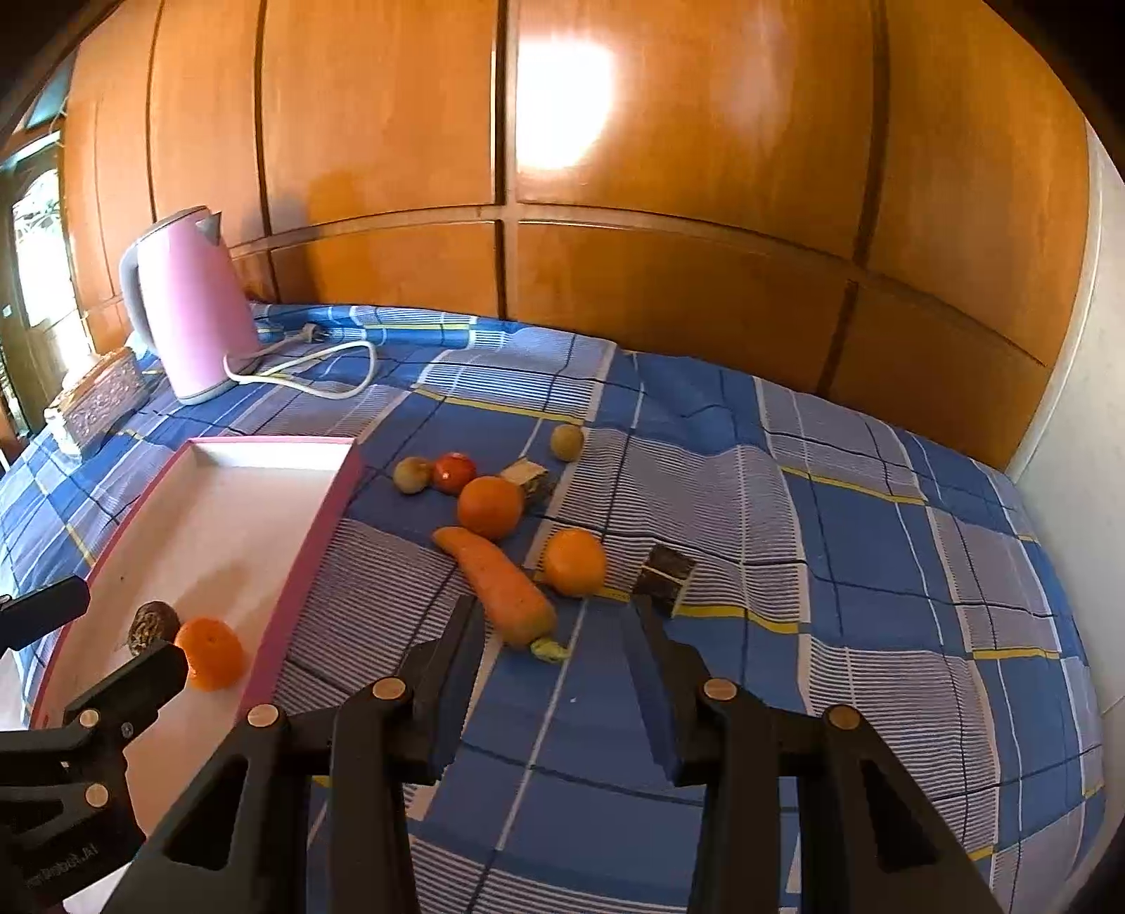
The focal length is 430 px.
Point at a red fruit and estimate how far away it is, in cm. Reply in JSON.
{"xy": [455, 467], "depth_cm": 29.0}
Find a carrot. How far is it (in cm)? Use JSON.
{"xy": [517, 607], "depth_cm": 20.3}
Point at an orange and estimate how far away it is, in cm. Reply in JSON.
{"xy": [216, 658], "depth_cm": 15.5}
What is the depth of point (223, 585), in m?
0.215
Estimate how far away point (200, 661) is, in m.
0.148
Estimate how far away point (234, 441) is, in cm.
28.8
